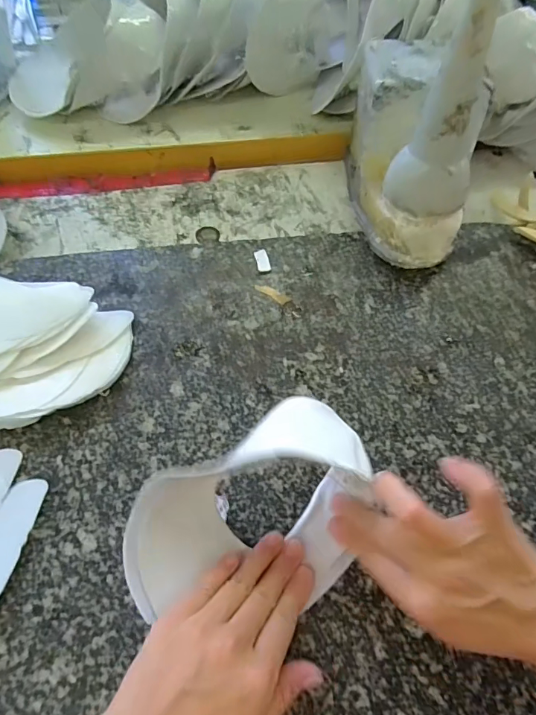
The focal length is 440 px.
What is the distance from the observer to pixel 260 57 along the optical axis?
483 mm

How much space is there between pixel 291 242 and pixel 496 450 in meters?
0.254

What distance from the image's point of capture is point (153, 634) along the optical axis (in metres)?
0.236

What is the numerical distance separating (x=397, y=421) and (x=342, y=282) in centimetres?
13.8

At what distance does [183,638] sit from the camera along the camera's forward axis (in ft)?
0.739

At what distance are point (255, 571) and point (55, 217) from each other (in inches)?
16.07

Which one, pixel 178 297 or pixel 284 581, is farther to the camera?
pixel 178 297

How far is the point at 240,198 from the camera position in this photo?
48.4cm

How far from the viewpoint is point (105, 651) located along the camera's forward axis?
0.263 metres

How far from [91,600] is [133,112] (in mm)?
509

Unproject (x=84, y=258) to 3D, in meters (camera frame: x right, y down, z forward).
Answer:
(-0.173, -0.094, 0.410)

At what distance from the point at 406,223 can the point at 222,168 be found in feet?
0.815

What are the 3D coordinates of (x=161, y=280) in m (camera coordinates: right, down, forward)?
(-0.097, -0.070, 0.398)

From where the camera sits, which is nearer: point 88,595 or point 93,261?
point 88,595

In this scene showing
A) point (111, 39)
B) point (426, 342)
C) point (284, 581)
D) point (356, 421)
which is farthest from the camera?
point (111, 39)

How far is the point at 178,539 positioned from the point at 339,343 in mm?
198

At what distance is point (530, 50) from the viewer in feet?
1.451

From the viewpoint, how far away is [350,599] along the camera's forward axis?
27.9cm

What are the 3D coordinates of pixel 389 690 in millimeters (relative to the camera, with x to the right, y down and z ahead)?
(72, 196, 257)

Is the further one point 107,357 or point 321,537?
point 107,357

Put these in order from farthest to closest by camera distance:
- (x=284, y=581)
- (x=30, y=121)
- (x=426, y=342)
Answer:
(x=30, y=121) > (x=426, y=342) > (x=284, y=581)

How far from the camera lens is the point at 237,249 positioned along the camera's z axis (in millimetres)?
416

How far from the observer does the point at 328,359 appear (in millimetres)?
361
